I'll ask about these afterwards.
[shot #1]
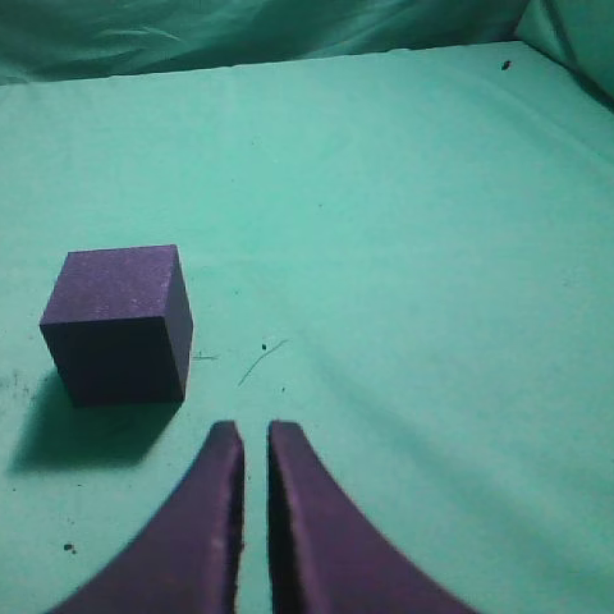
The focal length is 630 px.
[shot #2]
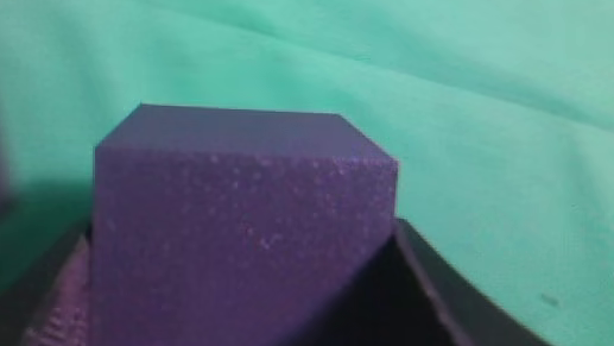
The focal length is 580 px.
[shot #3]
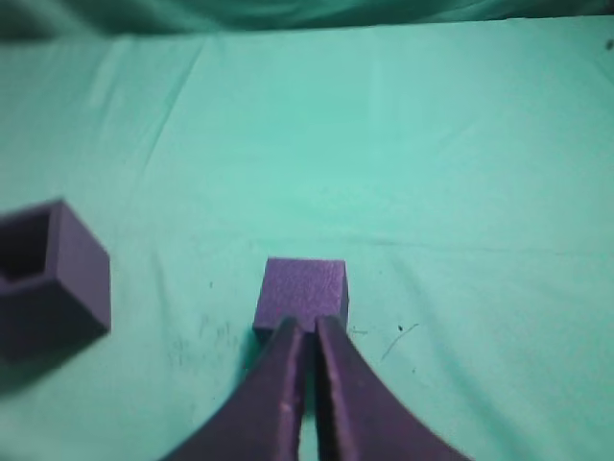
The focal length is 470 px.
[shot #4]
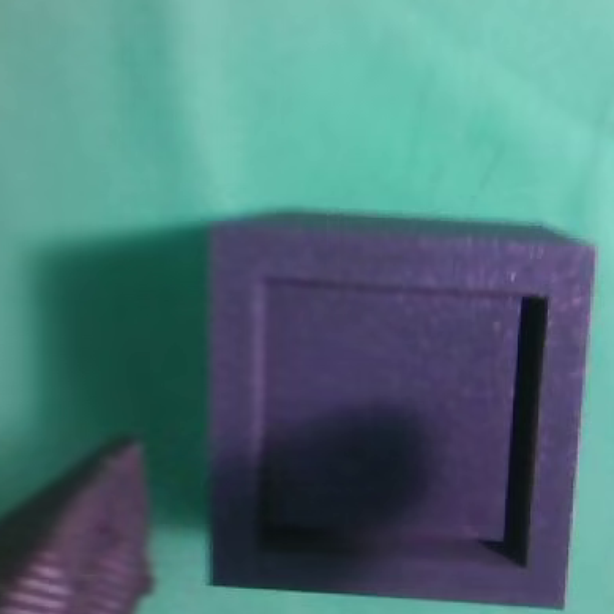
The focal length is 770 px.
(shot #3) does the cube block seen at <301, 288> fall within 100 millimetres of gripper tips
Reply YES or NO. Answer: NO
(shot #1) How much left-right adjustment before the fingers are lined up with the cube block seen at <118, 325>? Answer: I need to move sideways to line up with the cube block seen at <118, 325>, and the move is 55 millimetres to the left.
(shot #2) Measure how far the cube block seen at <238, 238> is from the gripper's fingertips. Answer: Straight-line range from the fingertips to the cube block seen at <238, 238>: 14 millimetres.
